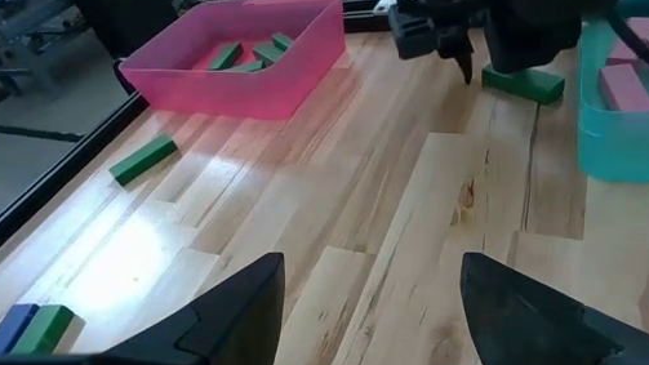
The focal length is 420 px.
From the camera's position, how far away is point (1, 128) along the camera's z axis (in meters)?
3.19

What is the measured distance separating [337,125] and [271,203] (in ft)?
0.38

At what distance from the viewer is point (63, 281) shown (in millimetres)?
389

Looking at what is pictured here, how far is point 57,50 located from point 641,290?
14.327 ft

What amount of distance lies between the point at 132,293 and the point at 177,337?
1.086 feet

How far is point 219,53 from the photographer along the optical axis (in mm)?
637

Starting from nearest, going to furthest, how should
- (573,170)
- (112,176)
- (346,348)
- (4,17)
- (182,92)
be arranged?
1. (346,348)
2. (573,170)
3. (112,176)
4. (182,92)
5. (4,17)

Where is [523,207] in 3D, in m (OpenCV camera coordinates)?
(0.148, 0.018, 0.305)

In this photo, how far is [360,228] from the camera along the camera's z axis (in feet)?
1.10

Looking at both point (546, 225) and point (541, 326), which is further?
point (546, 225)

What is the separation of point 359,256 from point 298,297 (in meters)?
0.06

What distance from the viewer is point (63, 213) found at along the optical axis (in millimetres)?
471

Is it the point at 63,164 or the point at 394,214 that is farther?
the point at 63,164

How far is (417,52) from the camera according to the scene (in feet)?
1.20

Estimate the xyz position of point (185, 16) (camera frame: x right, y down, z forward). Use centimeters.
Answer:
(-20.5, -24.4, 63.2)

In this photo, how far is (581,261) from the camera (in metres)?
0.26

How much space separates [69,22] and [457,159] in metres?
4.33

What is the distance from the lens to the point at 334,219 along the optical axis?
349mm

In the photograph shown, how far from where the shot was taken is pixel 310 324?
0.29 meters

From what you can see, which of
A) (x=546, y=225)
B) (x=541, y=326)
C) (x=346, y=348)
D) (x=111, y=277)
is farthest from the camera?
(x=111, y=277)

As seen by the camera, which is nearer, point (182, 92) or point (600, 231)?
point (600, 231)

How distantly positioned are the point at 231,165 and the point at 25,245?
23.6cm

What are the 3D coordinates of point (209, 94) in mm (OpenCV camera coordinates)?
(-134, -102, 500)
